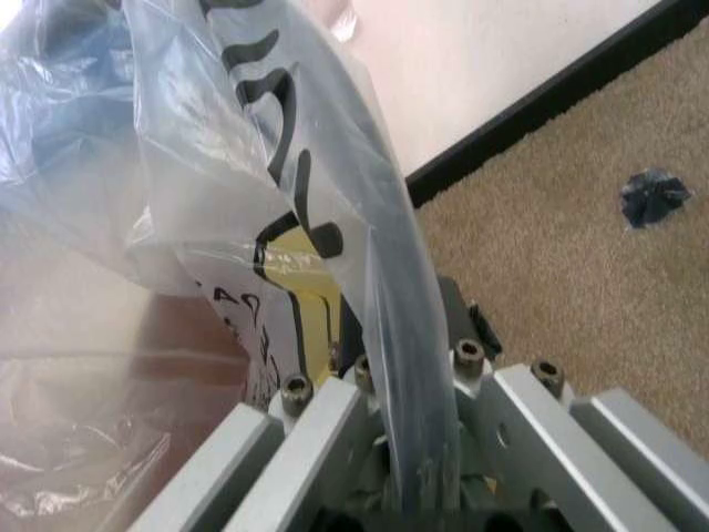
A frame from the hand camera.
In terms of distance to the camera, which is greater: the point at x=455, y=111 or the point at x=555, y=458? the point at x=455, y=111
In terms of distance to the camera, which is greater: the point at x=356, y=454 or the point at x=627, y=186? the point at x=627, y=186
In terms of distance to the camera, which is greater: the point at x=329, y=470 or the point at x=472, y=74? the point at x=472, y=74
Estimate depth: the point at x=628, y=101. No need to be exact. 17 in
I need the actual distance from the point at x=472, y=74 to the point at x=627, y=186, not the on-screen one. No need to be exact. 8 in
